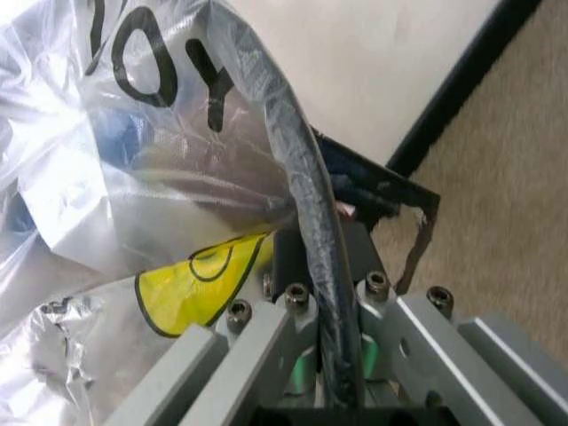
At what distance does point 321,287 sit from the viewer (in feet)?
0.295

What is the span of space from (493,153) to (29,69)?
0.476 metres

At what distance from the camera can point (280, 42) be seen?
14.32 inches

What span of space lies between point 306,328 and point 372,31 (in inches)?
14.87

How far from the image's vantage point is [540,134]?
0.349 meters

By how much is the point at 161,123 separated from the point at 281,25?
0.281m

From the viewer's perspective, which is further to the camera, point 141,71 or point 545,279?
point 545,279

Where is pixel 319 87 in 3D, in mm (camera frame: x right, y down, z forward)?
(54, -131, 396)

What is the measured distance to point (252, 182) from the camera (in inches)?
5.20

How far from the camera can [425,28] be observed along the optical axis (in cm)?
39.2

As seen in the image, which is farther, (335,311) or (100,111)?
(100,111)

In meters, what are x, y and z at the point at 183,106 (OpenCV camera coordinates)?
(-0.040, -0.033, 0.120)

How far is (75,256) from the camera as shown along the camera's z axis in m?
0.130

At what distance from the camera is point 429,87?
0.428 m

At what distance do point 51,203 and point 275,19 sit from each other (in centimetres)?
30.2

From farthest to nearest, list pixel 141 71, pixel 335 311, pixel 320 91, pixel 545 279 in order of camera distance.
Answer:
pixel 320 91 > pixel 545 279 > pixel 141 71 > pixel 335 311

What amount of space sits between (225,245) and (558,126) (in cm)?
41.9

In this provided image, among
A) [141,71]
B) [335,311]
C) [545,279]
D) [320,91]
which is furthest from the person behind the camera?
[320,91]

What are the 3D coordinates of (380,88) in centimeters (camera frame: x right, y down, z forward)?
(14.3, -13.5, 41.3)

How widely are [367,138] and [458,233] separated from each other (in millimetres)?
161

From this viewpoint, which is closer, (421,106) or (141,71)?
(141,71)

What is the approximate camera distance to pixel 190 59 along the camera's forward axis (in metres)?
0.112

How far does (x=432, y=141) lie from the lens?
46.2 cm
